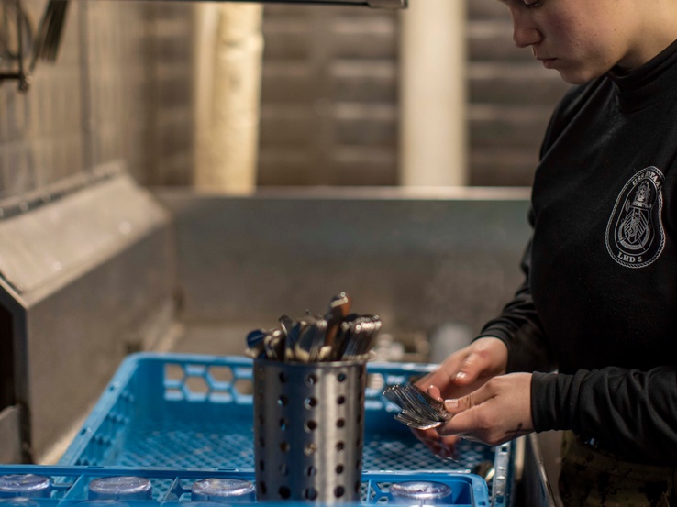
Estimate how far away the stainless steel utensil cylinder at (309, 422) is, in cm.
71.4
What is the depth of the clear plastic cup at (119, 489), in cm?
82.5
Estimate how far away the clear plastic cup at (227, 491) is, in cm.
81.1
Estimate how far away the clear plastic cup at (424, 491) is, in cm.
83.3
